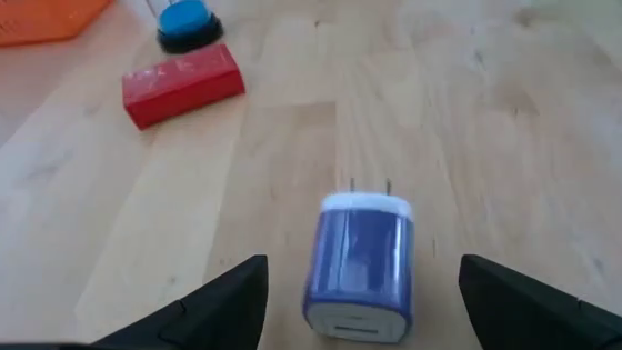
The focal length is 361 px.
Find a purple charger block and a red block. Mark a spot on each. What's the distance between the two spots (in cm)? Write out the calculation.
Purple charger block: at (358, 267), depth ≈ 9.1 cm
Red block: at (183, 85), depth ≈ 18.7 cm
Difference across the image ≈ 11.5 cm
Depth difference = 18.7 − 9.1 = 9.6 cm
Total distance = √(difference across the image² + depth difference²) = √(11.5² + 9.6²) = 15.0 cm
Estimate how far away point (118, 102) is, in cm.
21.4
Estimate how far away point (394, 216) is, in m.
0.10
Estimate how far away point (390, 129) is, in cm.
16.7
